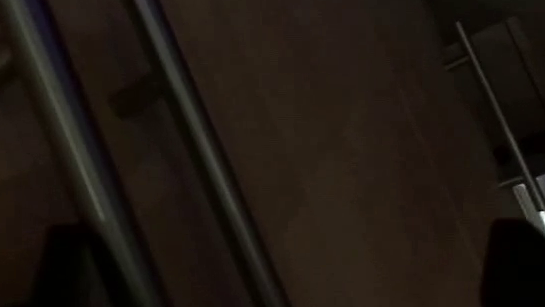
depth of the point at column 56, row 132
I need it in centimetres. 14.9 cm
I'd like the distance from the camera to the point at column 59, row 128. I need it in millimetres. 149 mm
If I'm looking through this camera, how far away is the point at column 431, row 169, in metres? 0.576 m
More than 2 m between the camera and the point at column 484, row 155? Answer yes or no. no
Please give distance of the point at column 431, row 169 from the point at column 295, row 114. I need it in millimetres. 213 mm
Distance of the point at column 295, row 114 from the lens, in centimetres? 39.3 cm
